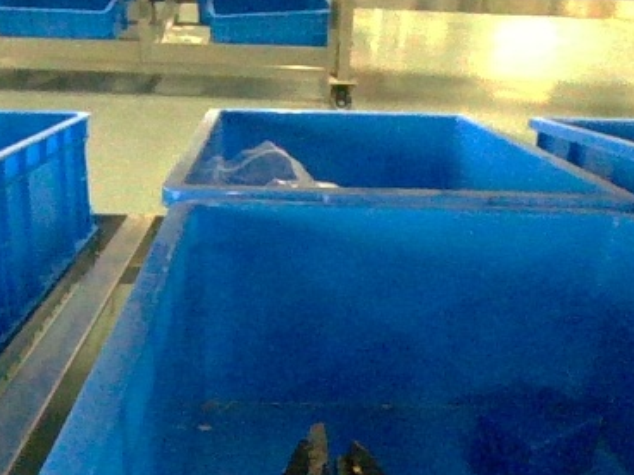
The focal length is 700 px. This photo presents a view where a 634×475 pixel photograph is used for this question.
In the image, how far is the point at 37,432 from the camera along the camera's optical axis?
45.1 centimetres

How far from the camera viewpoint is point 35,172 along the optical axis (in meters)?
0.71

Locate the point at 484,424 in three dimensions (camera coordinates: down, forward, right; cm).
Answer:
(11.9, 43.9, 10.6)

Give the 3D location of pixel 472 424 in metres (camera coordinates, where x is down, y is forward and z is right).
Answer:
(0.137, 0.505, 0.114)

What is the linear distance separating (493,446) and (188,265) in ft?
0.74

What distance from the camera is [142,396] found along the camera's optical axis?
0.874 ft

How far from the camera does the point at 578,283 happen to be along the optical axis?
50.6cm

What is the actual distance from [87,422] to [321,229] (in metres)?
0.30

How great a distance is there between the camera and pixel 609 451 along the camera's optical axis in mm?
479

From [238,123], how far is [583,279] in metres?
0.56

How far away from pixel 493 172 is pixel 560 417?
0.42 metres

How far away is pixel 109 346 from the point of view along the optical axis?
0.861 ft

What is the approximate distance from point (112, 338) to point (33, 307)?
0.46m

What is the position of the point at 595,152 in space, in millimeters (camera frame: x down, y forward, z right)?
(-93, 812, 309)

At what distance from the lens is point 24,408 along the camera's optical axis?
1.533ft

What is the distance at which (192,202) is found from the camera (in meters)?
0.48

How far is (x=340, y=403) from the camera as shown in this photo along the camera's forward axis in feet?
1.71
